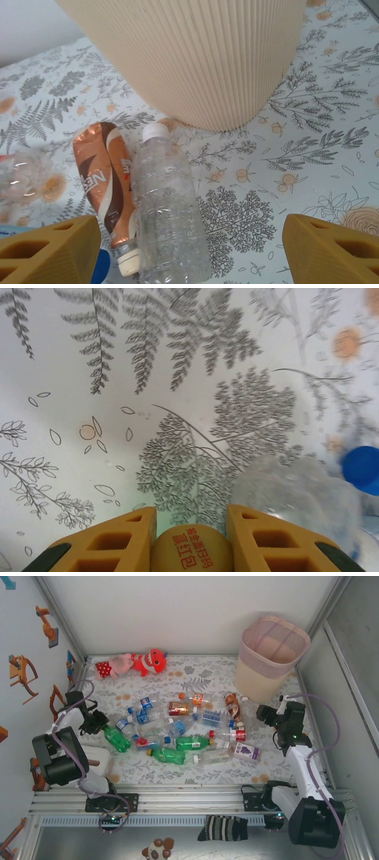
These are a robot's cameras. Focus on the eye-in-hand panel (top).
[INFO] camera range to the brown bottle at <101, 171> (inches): 9.4
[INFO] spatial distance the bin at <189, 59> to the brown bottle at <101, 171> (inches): 5.7
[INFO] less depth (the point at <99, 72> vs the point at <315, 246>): point at <315, 246>
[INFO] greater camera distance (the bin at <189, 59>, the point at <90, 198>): point at <90, 198>
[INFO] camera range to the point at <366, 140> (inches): 9.2
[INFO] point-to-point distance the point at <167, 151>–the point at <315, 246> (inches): 7.1
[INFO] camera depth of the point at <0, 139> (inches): 15.9
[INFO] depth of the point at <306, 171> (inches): 9.3
